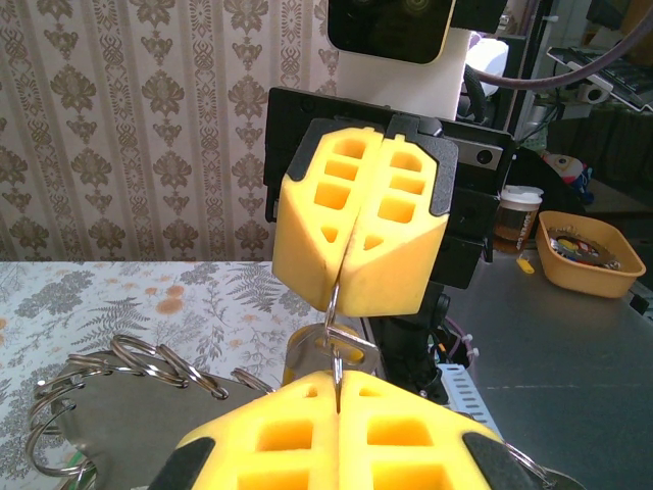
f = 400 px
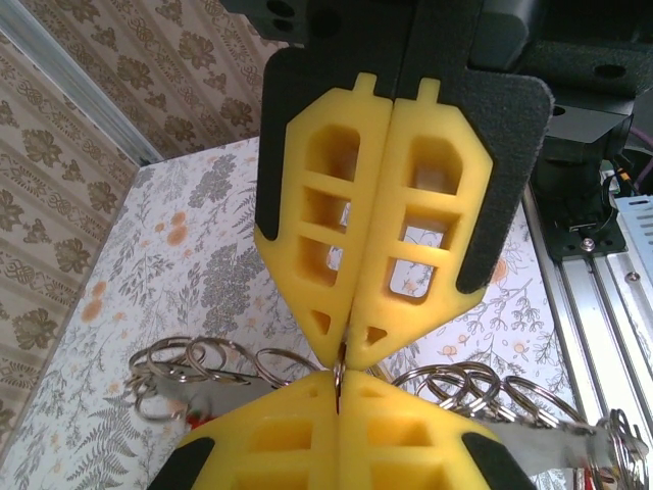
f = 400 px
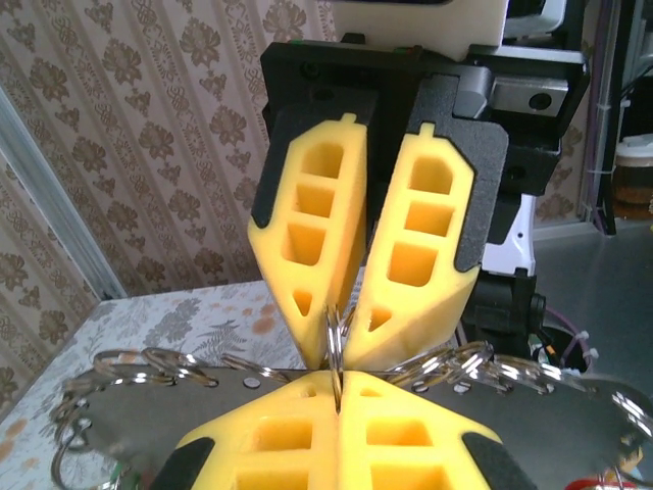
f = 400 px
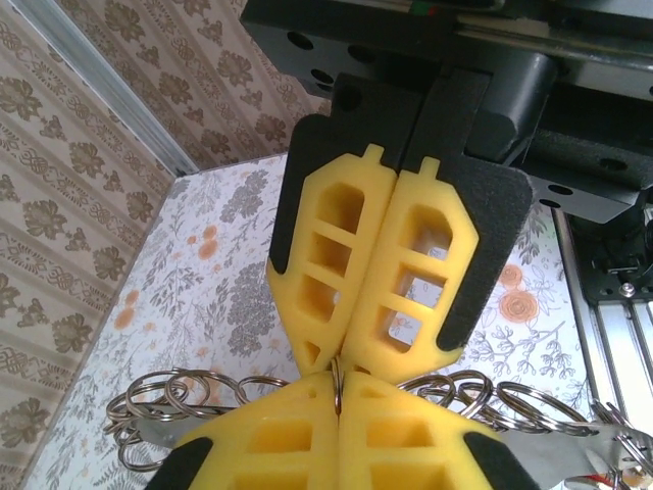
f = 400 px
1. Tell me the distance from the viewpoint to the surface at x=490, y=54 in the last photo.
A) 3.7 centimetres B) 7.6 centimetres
B
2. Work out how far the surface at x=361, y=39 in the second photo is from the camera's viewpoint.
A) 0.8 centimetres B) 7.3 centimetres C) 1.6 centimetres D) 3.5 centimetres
B
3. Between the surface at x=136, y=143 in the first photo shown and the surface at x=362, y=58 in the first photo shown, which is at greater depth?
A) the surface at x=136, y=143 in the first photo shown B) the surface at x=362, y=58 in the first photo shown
A
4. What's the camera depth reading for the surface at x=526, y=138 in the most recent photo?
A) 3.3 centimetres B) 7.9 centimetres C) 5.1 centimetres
B
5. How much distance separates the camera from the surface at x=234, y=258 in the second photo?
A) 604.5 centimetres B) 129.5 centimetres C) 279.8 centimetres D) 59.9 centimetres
D
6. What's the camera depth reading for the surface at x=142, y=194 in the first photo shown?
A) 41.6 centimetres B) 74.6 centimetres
B
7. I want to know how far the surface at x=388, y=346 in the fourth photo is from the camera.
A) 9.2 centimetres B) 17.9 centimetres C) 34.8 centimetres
A
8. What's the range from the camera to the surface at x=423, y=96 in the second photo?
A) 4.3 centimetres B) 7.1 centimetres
B
